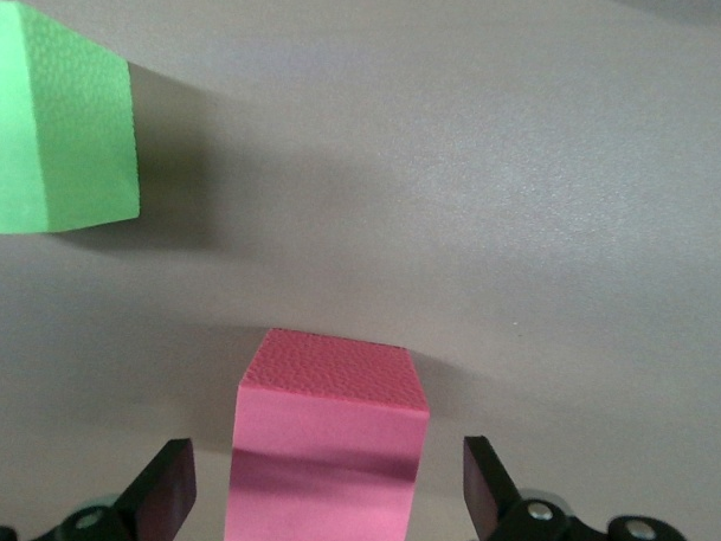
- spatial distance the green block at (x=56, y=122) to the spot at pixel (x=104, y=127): 2.8 centimeters.
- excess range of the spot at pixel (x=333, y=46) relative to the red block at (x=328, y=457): 3.2 centimeters.
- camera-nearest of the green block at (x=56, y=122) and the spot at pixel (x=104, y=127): The green block at (x=56, y=122).
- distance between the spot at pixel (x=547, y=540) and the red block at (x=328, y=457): 7.1 centimeters.
